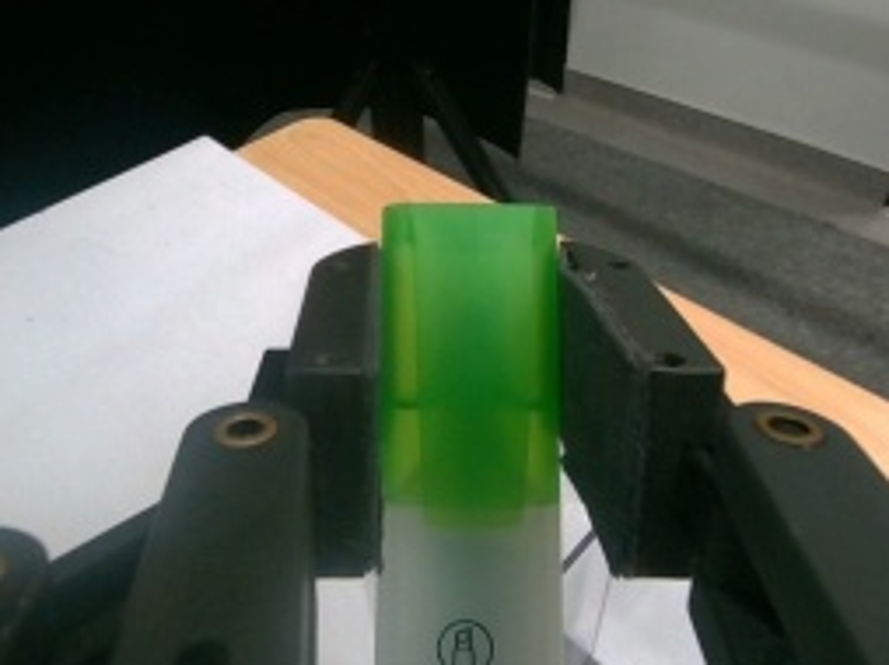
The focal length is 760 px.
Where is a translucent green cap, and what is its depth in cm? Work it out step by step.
Pixel: (467, 400)
Endpoints: (469, 208), (469, 523)
Apparent span = 523 - 208 = 315 px
Real span ~ 3.6 cm
Distance = focal length * real span / apparent span = 760 * 3.6 / 315 = 8.7 cm
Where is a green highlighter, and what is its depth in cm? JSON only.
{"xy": [470, 519], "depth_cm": 8.2}
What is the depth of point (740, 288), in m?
1.365
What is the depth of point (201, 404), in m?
0.351
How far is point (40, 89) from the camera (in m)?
0.912
